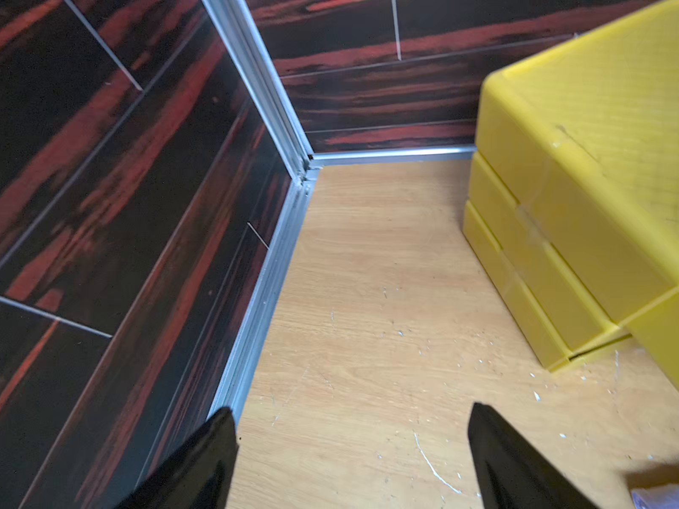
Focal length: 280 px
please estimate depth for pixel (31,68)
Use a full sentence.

Pixel (31,68) is at a depth of 242 millimeters.

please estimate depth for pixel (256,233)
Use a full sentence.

Pixel (256,233) is at a depth of 522 millimeters.

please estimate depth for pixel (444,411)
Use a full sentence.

Pixel (444,411) is at a depth of 328 millimeters.

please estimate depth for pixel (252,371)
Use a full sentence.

Pixel (252,371) is at a depth of 425 millimeters.

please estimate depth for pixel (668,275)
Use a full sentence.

Pixel (668,275) is at a depth of 146 millimeters.

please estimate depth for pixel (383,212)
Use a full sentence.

Pixel (383,212) is at a depth of 493 millimeters.

